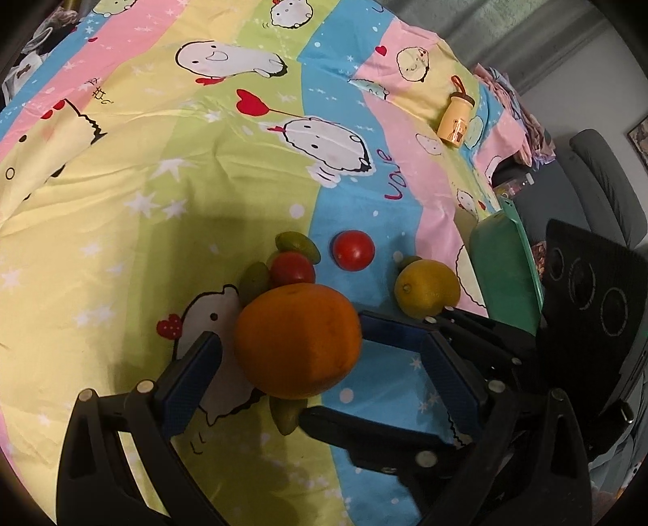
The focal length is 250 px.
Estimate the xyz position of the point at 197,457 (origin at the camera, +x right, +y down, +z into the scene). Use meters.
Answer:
(-0.062, 0.094, 0.081)

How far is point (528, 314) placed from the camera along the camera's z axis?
0.583ft

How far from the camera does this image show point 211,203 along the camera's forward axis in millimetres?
136

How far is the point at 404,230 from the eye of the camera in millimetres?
234

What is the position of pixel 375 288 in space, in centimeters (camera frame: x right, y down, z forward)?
(4.2, 2.0, 20.2)

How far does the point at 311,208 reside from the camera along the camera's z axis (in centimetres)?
18.1

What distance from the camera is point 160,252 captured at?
10.4cm

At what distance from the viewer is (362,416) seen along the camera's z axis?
148mm

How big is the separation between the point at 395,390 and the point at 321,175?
0.175 meters

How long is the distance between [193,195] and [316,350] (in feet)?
0.359

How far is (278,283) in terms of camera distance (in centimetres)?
14.7

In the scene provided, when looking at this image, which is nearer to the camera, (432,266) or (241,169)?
(241,169)

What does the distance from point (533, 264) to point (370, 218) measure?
0.539 feet

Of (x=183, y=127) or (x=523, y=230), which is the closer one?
(x=183, y=127)

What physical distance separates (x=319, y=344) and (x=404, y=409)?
0.124 meters

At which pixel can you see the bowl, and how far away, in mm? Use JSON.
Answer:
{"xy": [506, 263], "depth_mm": 203}

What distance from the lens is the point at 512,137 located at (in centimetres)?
53.4

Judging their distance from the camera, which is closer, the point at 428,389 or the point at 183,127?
the point at 183,127
